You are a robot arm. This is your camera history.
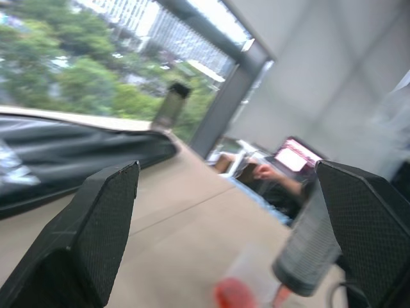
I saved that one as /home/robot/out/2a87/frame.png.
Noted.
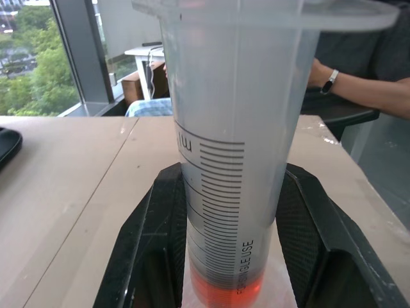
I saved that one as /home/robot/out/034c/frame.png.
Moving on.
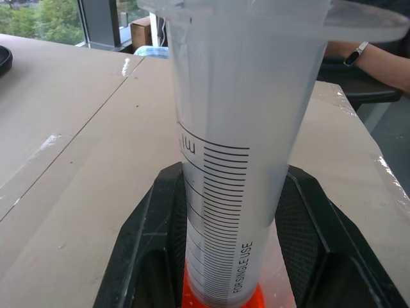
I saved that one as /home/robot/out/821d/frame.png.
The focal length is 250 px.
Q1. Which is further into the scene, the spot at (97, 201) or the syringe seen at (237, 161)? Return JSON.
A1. {"value": "spot at (97, 201)"}

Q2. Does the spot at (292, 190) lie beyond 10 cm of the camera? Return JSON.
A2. {"value": false}

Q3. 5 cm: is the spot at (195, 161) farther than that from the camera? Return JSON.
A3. {"value": true}

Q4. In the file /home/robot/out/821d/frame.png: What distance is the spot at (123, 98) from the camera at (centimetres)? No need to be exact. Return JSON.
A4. {"value_cm": 32}

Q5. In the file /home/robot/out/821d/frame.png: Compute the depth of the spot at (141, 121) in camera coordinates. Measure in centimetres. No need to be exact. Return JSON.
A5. {"value_cm": 28}

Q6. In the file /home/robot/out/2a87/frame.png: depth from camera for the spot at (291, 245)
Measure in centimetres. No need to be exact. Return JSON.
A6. {"value_cm": 30}

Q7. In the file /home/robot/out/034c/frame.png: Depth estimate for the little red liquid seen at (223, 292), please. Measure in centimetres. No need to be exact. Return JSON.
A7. {"value_cm": 10}

